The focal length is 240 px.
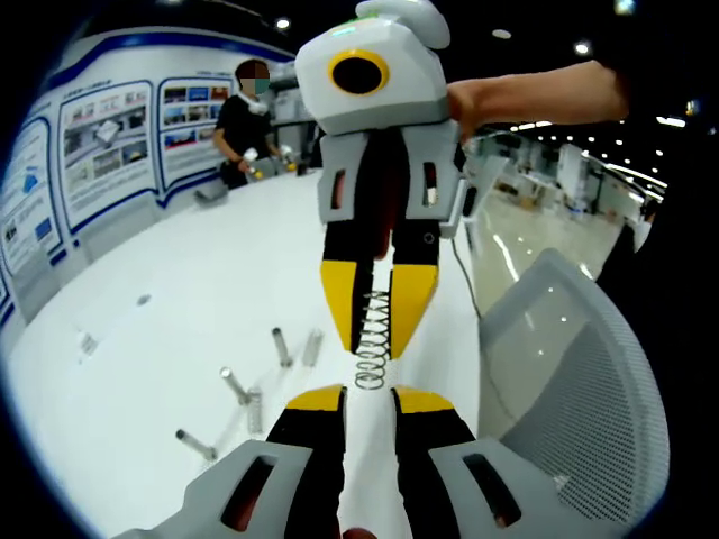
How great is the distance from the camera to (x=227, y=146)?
1.071 metres

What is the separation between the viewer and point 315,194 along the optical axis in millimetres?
951

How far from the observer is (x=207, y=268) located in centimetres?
43.6

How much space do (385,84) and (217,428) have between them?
31.3 centimetres

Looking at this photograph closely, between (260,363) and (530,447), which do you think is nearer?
(530,447)

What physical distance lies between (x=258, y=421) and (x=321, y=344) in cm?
13.0

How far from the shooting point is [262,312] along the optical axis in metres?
0.339

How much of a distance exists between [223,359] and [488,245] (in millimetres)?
2638

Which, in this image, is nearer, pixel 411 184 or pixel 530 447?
pixel 411 184

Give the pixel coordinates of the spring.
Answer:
(371,331)

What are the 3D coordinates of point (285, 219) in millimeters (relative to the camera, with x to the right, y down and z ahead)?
(-239, -171, 690)

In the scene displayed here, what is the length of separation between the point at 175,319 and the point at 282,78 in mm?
2654

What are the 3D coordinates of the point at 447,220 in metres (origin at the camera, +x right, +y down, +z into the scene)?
(0.039, -0.025, 0.104)

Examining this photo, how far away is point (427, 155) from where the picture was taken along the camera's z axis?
0.109 metres

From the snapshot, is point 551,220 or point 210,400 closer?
point 210,400

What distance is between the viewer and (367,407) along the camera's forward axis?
0.223 m

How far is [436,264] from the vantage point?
0.102 m

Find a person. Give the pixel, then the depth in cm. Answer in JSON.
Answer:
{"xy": [242, 118], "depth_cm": 105.9}

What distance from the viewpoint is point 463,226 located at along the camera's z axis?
0.702m
